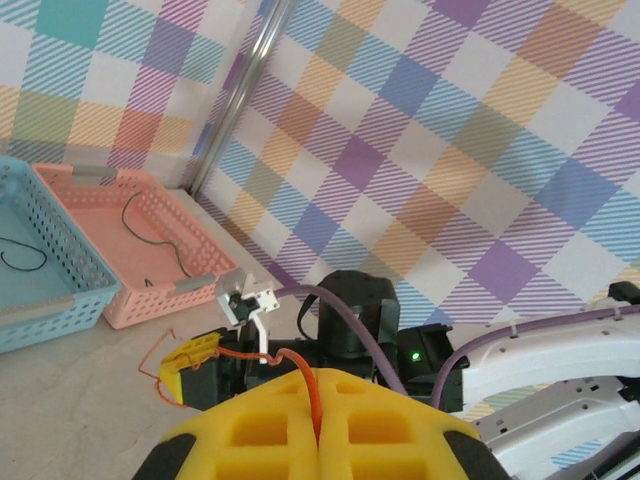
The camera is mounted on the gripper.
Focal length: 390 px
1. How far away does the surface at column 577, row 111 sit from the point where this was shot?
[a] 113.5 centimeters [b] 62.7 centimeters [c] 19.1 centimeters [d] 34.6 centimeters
[b] 62.7 centimeters
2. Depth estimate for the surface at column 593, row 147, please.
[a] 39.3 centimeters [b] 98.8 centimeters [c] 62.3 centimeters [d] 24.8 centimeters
[c] 62.3 centimeters
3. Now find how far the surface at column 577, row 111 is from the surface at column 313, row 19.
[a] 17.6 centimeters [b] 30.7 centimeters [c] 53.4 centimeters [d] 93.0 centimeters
[c] 53.4 centimeters
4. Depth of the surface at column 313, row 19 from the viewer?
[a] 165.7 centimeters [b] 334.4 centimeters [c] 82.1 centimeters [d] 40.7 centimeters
[c] 82.1 centimeters
